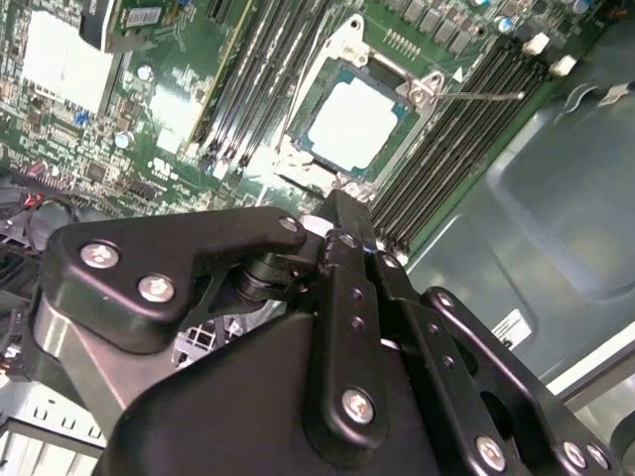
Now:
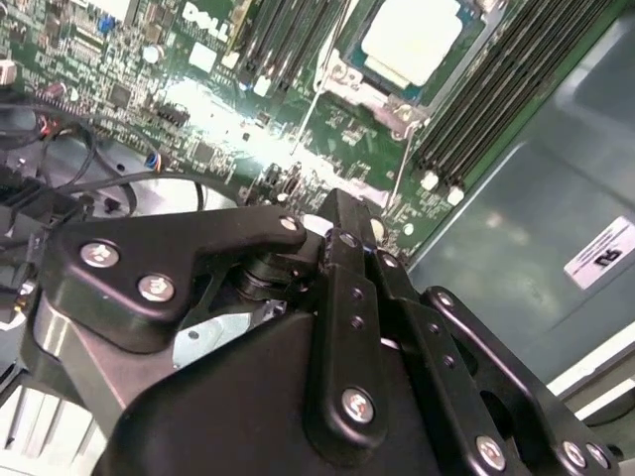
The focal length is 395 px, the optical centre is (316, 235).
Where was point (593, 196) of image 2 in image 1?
[501, 284]
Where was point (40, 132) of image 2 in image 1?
[24, 204]
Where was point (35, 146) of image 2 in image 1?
[20, 214]
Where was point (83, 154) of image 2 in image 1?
[66, 217]
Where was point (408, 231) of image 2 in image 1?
hidden
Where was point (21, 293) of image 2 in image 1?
[5, 356]
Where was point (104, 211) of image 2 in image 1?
hidden
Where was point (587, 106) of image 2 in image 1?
[509, 190]
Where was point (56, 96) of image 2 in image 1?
[38, 174]
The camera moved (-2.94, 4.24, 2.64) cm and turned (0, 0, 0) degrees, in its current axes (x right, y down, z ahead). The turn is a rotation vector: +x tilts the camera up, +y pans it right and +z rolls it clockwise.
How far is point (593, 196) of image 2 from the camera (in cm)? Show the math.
Match in image 1: (501, 284)
Lens distortion: small
With the camera's turn undone = (501, 284) rotated by (0, 0, 0) degrees = (501, 284)
Shift in x = 501 - 593 = -92 px
Pixels from centre = 501 - 316 = 185 px
Depth = (focal length * move right - pixels from centre * move ahead) / shift = (395 * (-2.94) - 185 * 2.64) / (-92) = (-1161.3 - 488.4) / (-92) = -1649.7 / (-92) = 17.9 cm
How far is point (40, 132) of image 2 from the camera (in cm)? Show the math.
Match in image 1: (24, 204)
Lens distortion: small
With the camera's turn undone = (24, 204) rotated by (0, 0, 0) degrees = (24, 204)
Shift in y = 204 - 132 = 72 px
Pixels from centre = 204 - 235 = -31 px
Depth = (focal length * move down - pixels from centre * move ahead) / shift = (395 * 4.24 - (-31) * 2.64) / 72 = (1674.8 - (-81.84)) / 72 = 1756.64 / 72 = 24.4 cm
